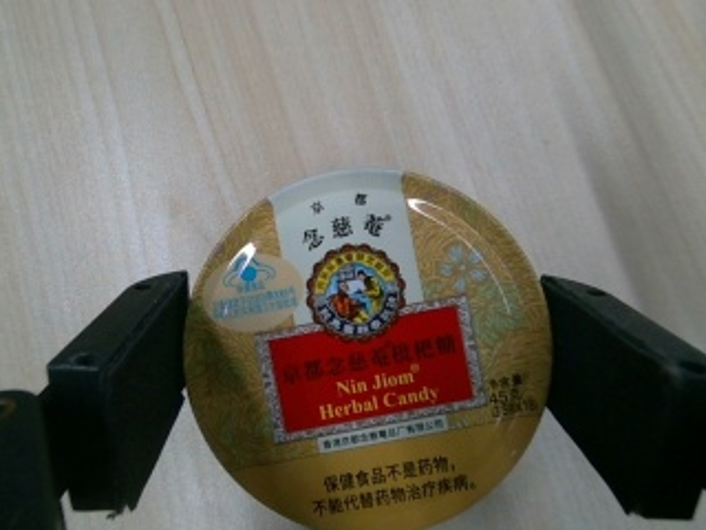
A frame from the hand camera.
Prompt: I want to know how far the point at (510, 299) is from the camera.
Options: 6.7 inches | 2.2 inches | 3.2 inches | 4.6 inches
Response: 3.2 inches

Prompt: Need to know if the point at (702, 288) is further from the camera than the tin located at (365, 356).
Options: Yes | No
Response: Yes

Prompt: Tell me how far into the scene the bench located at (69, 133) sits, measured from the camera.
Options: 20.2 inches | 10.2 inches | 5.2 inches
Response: 5.2 inches

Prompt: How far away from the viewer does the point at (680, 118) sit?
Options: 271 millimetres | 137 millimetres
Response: 137 millimetres

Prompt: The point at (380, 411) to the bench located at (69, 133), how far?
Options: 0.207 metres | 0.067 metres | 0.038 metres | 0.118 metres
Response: 0.118 metres

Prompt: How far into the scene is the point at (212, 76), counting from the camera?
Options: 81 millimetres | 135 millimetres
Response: 135 millimetres

